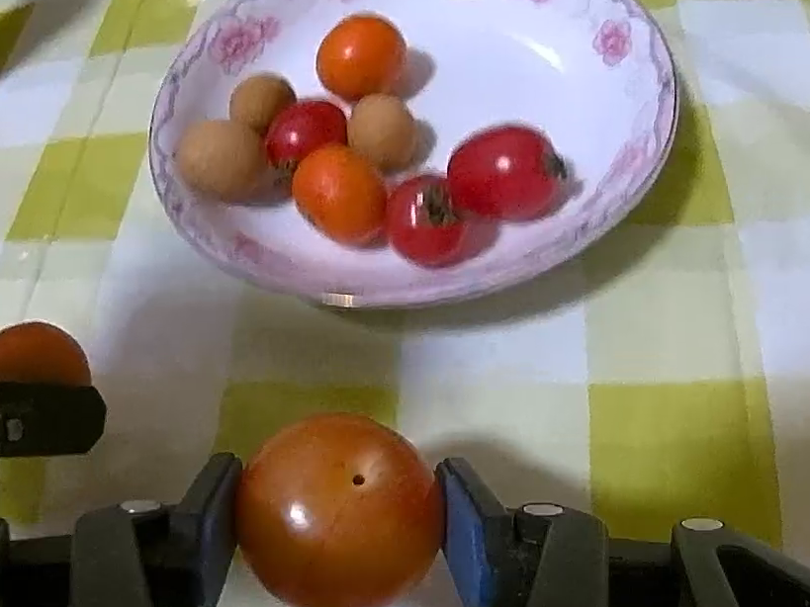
Moving the larger red-orange tomato @ x=341, y=516 over to the flowered white bowl @ x=625, y=10 requires a horizontal shift in the frame to the right.
the depth move for the flowered white bowl @ x=625, y=10 to reach the larger red-orange tomato @ x=341, y=516, relative to the camera, is closer
Toward the flowered white bowl @ x=625, y=10, the larger red-orange tomato @ x=341, y=516 must move in the image in this vertical direction: up.
